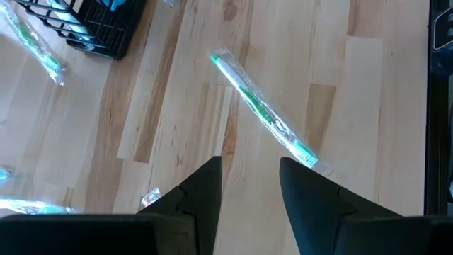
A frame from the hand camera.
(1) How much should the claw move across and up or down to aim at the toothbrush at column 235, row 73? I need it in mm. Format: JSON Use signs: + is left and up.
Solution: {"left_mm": 2, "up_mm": 23}
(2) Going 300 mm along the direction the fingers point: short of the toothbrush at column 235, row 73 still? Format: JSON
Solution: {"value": false}
